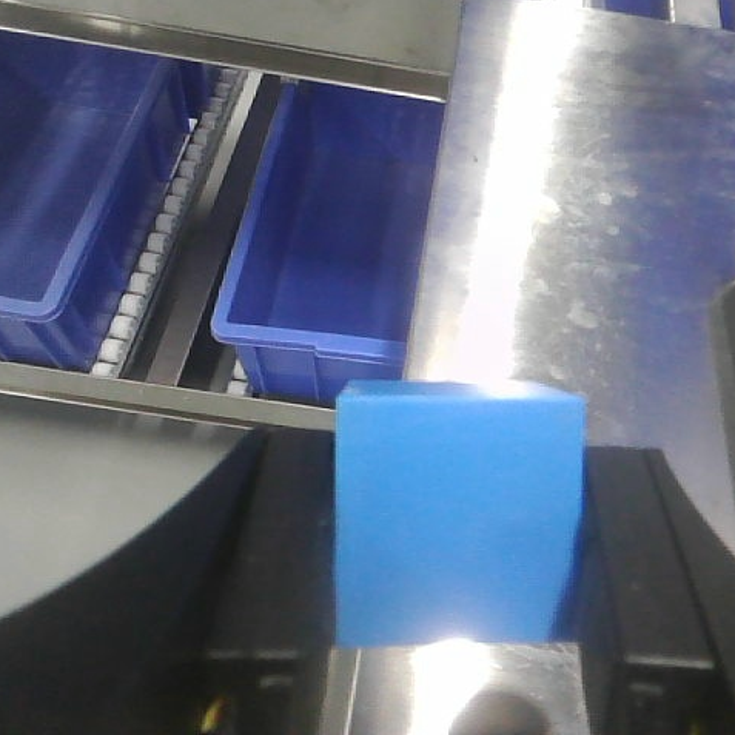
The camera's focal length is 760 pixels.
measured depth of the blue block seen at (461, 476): 10 centimeters.
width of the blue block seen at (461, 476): 3 centimeters.
